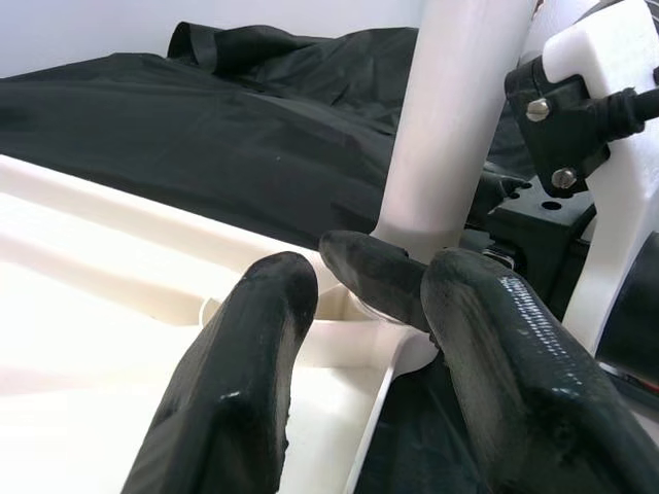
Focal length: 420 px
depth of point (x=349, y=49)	22.5 inches.
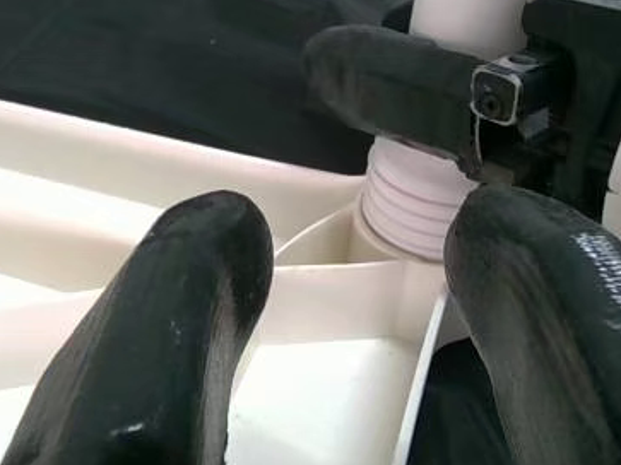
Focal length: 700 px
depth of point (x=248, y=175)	8.6 inches.
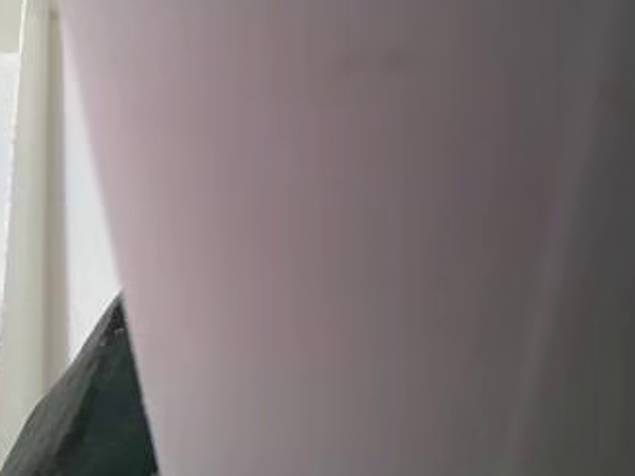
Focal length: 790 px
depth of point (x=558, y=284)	2.1 inches.
